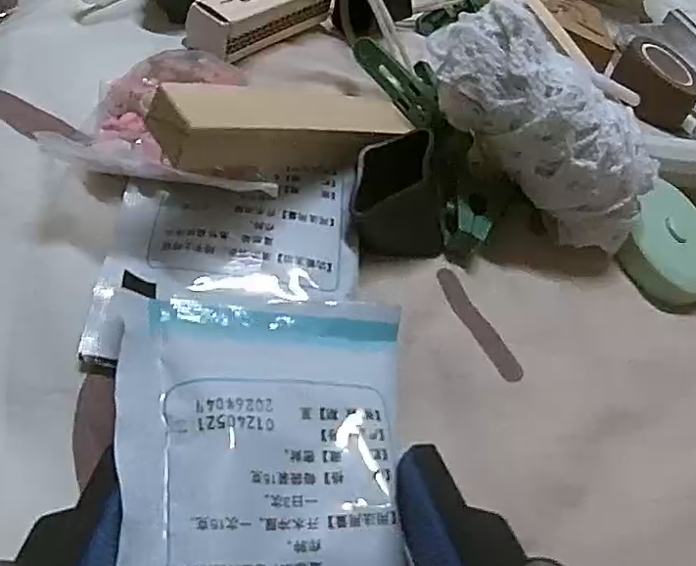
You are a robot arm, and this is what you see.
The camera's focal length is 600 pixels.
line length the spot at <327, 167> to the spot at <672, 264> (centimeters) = 10.4
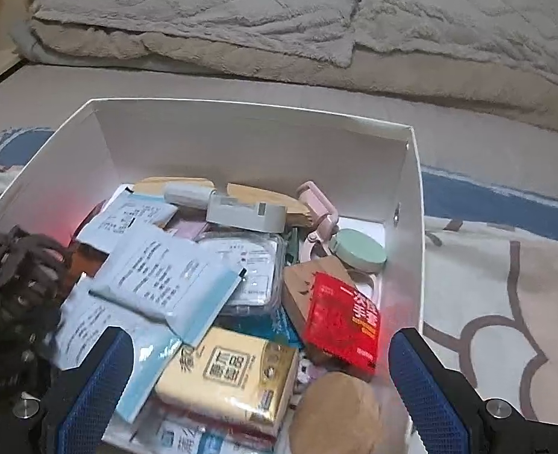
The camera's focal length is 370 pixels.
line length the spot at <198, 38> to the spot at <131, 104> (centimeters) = 30.2
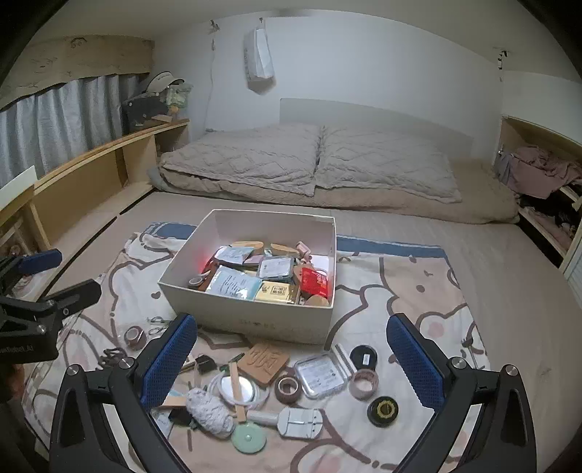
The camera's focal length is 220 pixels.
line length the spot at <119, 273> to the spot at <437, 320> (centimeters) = 65.4
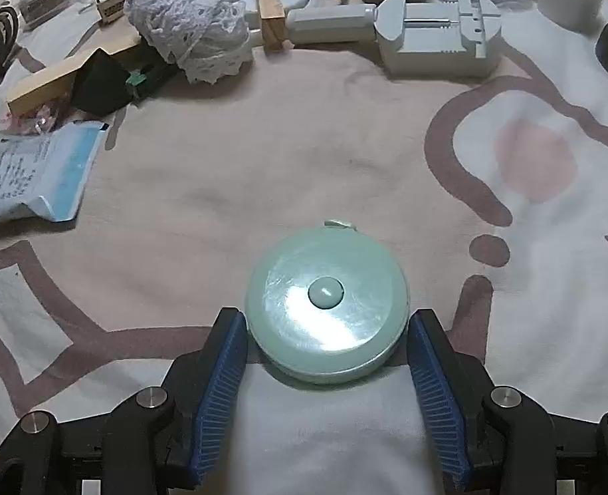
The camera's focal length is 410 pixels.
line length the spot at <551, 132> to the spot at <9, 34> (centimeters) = 31.4
